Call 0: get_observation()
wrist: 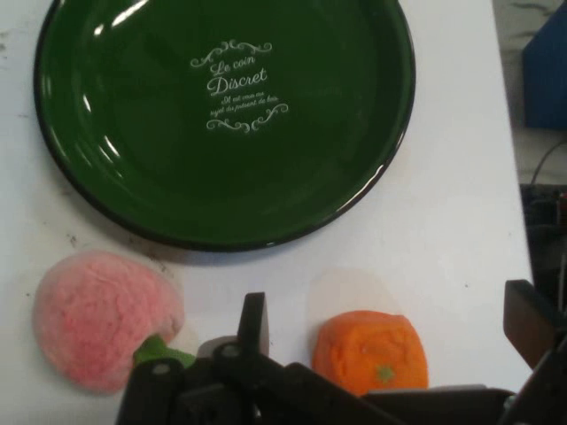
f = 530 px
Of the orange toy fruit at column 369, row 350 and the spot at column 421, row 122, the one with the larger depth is the spot at column 421, row 122.
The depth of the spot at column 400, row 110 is 32.6 centimetres.
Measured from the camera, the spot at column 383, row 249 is 33.0 centimetres away.
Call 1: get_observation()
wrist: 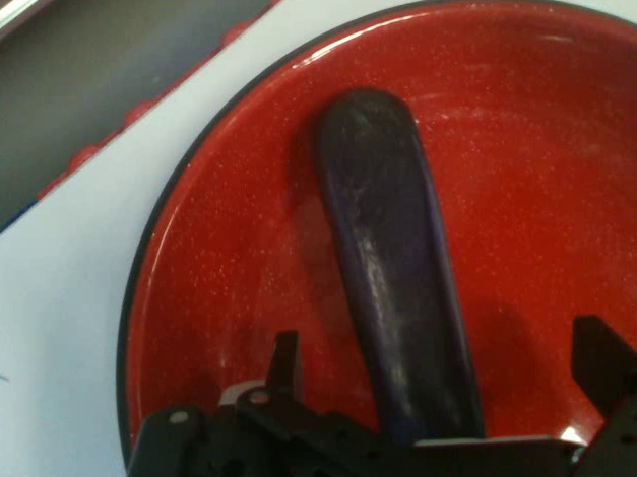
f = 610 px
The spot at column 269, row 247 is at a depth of 22.4 centimetres.
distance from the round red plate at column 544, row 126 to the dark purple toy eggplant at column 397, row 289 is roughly 9.6 centimetres
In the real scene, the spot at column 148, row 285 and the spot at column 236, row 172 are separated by 5.0 centimetres, point to point.
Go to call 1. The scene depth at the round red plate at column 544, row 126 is 23.4 centimetres.
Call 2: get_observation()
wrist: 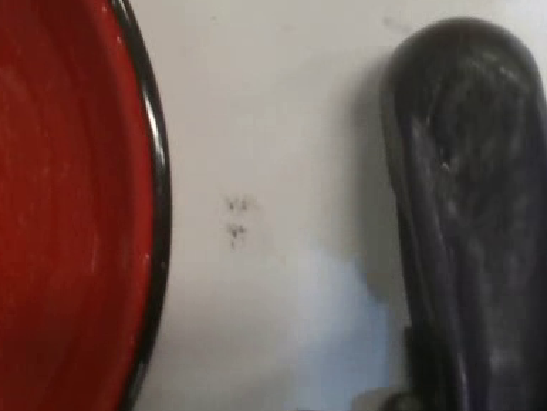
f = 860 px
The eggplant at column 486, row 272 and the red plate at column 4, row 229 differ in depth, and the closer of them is the eggplant.
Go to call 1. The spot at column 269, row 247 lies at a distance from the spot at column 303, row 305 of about 2.5 centimetres.
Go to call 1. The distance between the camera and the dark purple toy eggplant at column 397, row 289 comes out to 18.8 centimetres.
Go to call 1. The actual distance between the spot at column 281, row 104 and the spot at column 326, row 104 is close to 1.7 centimetres.
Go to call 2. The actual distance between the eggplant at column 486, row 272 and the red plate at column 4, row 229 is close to 13.8 centimetres.
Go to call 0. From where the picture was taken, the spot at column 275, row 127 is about 34.2 centimetres away.
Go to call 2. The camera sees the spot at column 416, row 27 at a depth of 23.2 centimetres.
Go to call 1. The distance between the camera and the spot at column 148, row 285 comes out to 19.3 centimetres.
